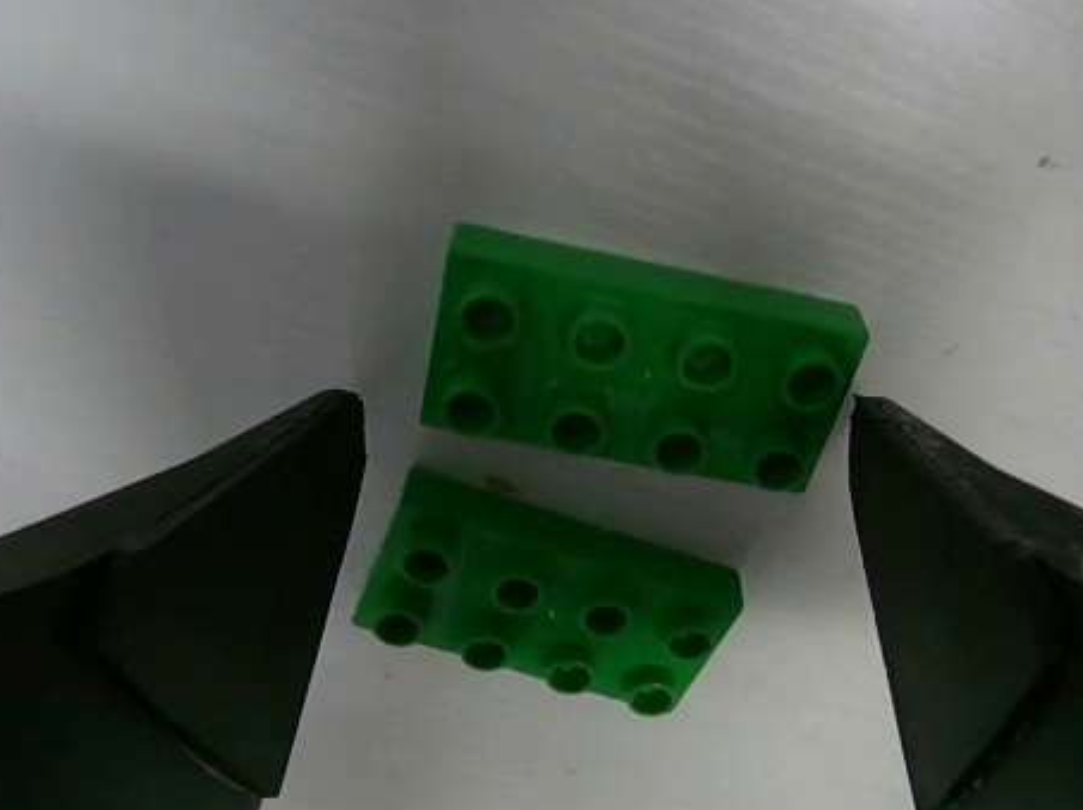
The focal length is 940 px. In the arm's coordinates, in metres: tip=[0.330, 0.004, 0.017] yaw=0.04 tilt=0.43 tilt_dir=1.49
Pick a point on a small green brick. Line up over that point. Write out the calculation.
Small green brick: at (570, 350)
Going straight down, the gripper lands at: (601, 415)
Error right in the picture ≈ -0.004 m
Error up in the picture ≈ 0.015 m
Picture right, in the arm's axes = (cos(yaw), sin(yaw)) = (cos(0.04), sin(0.04)) = (0.999, 0.040)
Picture up, in the arm's axes = (-sin(yaw), cos(yaw)) = (-0.040, 0.999)
Move = error right · picture right + error up · picture up = -0.004 · (0.999, 0.040) + 0.015 · (-0.040, 0.999) = (-0.005, 0.015) m
Goal = tip + move = (0.330, 0.004) + (-0.005, 0.015) = (0.325, 0.019) m
Length of the move = √((-0.005)² + 0.015²) = 0.016 m
Lined up to begin with (within 0.02 m)? 0.016 < 0.02, so yes
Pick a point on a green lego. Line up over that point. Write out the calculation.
Green lego: at (500, 581)
Going straight down, the gripper lands at: (601, 415)
Error right in the picture ≈ -0.017 m
Error up in the picture ≈ -0.029 m
Picture right, in the arm's axes = (cos(yaw), sin(yaw)) = (cos(0.04), sin(0.04)) = (0.999, 0.040)
Picture up, in the arm's axes = (-sin(yaw), cos(yaw)) = (-0.040, 0.999)
Move = error right · picture right + error up · picture up = -0.017 · (0.999, 0.040) + (-0.029) · (-0.040, 0.999) = (-0.016, -0.030) m
Goal = tip + move = (0.330, 0.004) + (-0.016, -0.030) = (0.314, -0.026) m
Length of the move = √((-0.016)² + (-0.030)²) = 0.034 m
Lined up to begin with (within 0.02 m)? 0.034 ≥ 0.02, so no
